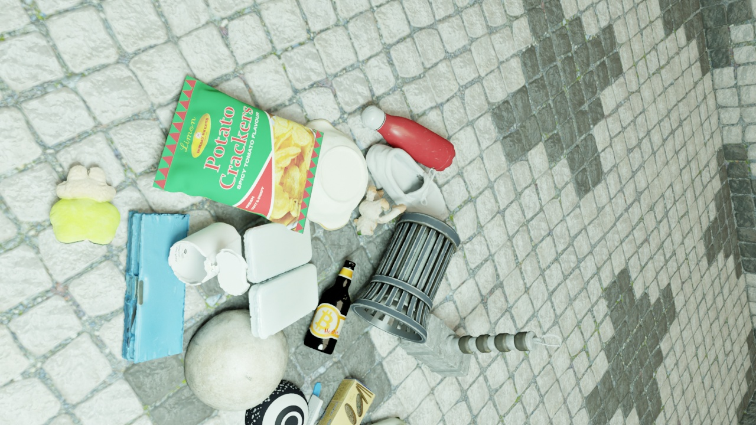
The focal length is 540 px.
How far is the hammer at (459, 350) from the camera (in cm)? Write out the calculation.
Opposite edges: (399, 343), (557, 346)
Real size across the line of sight ≈ 33.0 cm
Apparent size = √((557 − 399)² + (346 − 343)²) = 158 px
Distance = focal length × real size ÷ apparent size = 540 × 33.0 ÷ 158 = 112.8 cm
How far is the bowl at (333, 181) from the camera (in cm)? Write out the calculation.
Opposite edges: (327, 120), (329, 230)
Real size across the line of sight ≈ 21.2 cm
Apparent size = √((329 − 327)² + (230 − 120)²) = 110 px
Distance = focal length × real size ÷ apparent size = 540 × 21.2 ÷ 110 = 104.1 cm
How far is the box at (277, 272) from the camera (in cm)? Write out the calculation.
Opposite edges: (270, 223), (279, 331)
Real size across the line of sight ≈ 19.2 cm
Apparent size = √((279 − 270)² + (331 − 223)²) = 108 px
Distance = focal length × real size ÷ apparent size = 540 × 19.2 ÷ 108 = 96.0 cm
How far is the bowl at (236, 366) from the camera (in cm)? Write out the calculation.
Opposite edges: (184, 358), (288, 358)
Real size across the line of sight ≈ 17.4 cm
Apparent size = 288 − 184 = 104 px
Distance = focal length × real size ÷ apparent size = 540 × 17.4 ÷ 104 = 90.3 cm
